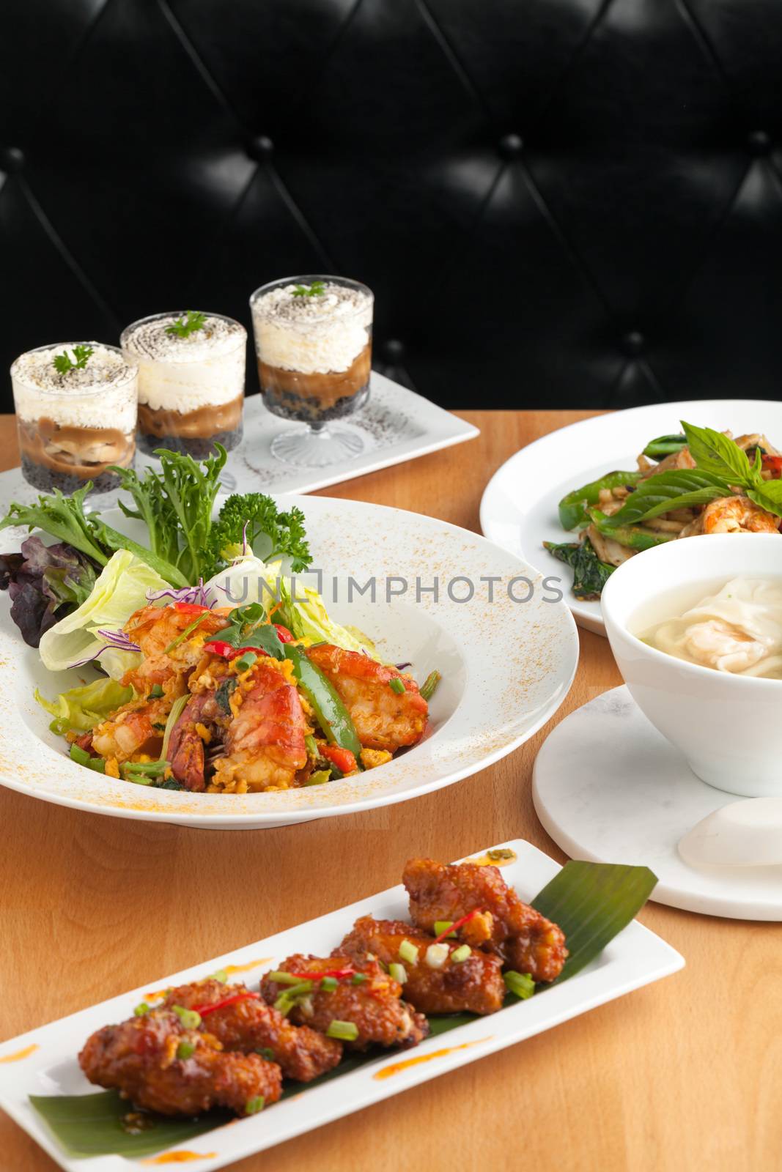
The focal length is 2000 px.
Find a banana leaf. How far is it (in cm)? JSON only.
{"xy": [559, 899], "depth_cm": 81.8}
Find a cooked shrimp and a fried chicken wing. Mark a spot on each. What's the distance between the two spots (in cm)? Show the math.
Cooked shrimp: at (264, 732), depth ≈ 90.1 cm
Fried chicken wing: at (177, 1068), depth ≈ 71.8 cm
Difference in the image plane ≈ 10.9 cm
Depth difference = 90.1 − 71.8 = 18.3 cm
Total distance = √(difference in the image plane² + depth difference²) = √(10.9² + 18.3²) = 21.3 cm
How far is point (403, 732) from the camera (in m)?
0.942
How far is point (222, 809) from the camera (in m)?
0.847
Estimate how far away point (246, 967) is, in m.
0.791
